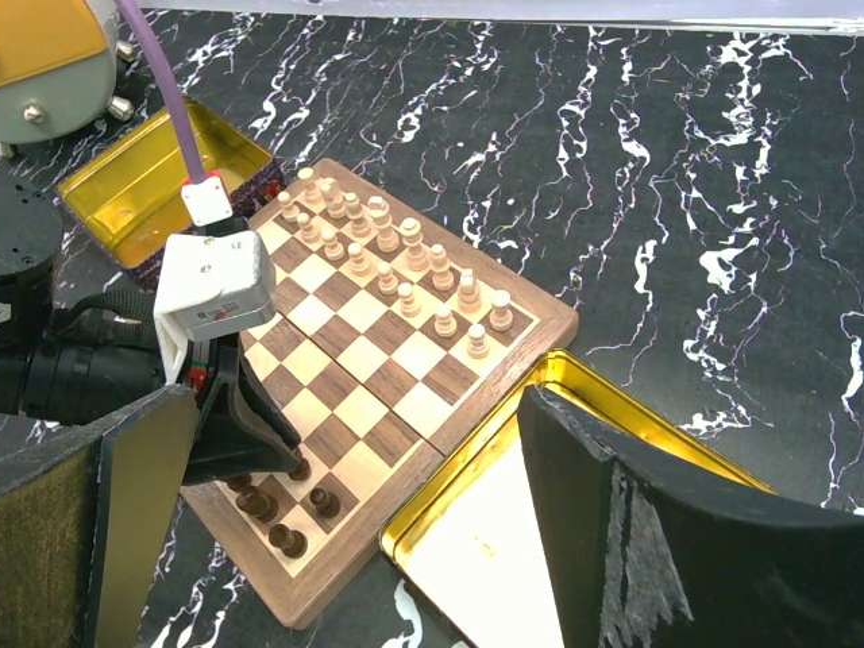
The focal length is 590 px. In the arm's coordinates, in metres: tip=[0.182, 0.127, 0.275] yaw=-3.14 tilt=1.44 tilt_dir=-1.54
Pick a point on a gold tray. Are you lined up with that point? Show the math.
Gold tray: at (459, 536)
Where the gripper would land if lowered straight down: (461, 574)
Offset right in the picture ≈ 0.000 m
Offset up in the picture ≈ 0.023 m
Picture right, in the arm's axes = (cos(yaw), sin(yaw)) = (cos(-3.14), sin(-3.14)) = (-1.000, -0.002)
Picture up, in the arm's axes = (-sin(yaw), cos(yaw)) = (0.002, -1.000)
Move = offset right × picture right + offset up × picture up = 0.000 × (-1.000, -0.002) + 0.023 × (0.002, -1.000) = (0.000, -0.023) m
Goal = tip + move = (0.182, 0.127) + (0.000, -0.023) = (0.182, 0.104) m
Length of the move = √(0.000² + (-0.023)²) = 0.023 m
Lined up (within 0.02 m)? 0.023 ≥ 0.02, so no
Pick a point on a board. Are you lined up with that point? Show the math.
Board: at (384, 392)
Where the gripper would land if lowered straight down: (461, 574)
Offset right in the picture ≈ -0.044 m
Offset up in the picture ≈ 0.120 m
Picture right, in the arm's axes = (cos(yaw), sin(yaw)) = (cos(-3.14), sin(-3.14)) = (-1.000, -0.002)
Picture up, in the arm's axes = (-sin(yaw), cos(yaw)) = (0.002, -1.000)
Move = offset right × picture right + offset up × picture up = -0.044 × (-1.000, -0.002) + 0.120 × (0.002, -1.000) = (0.044, -0.120) m
Goal = tip + move = (0.182, 0.127) + (0.044, -0.120) = (0.226, 0.007) m
Length of the move = √(0.044² + (-0.120)²) = 0.128 m
Lined up (within 0.02 m)? 0.128 ≥ 0.02, so no
